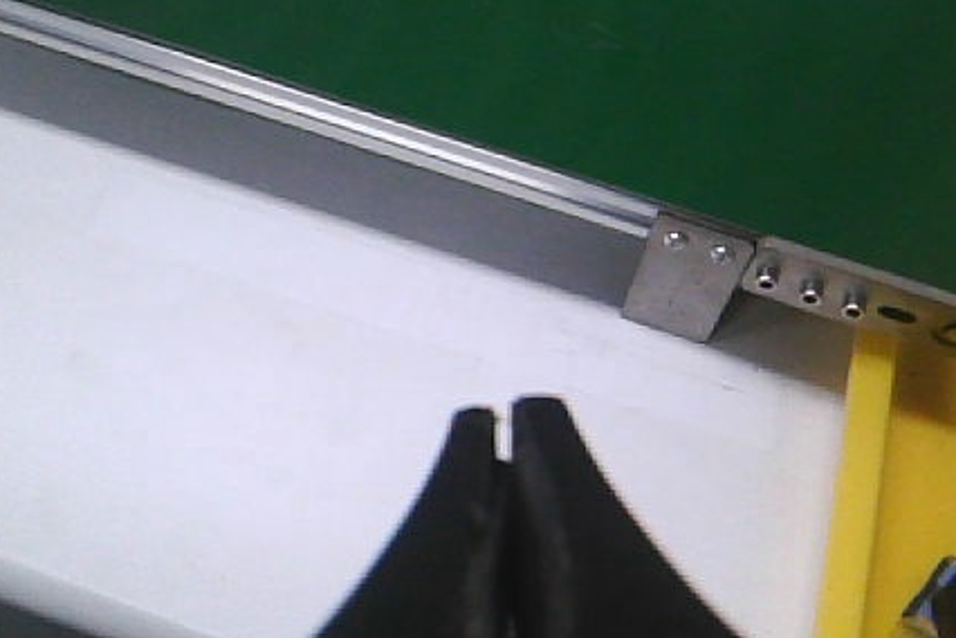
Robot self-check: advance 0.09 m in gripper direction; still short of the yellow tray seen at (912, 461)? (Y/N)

Y

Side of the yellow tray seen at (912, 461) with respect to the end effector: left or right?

right

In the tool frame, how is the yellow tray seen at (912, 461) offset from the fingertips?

right 0.138 m, down 0.153 m and forward 0.231 m

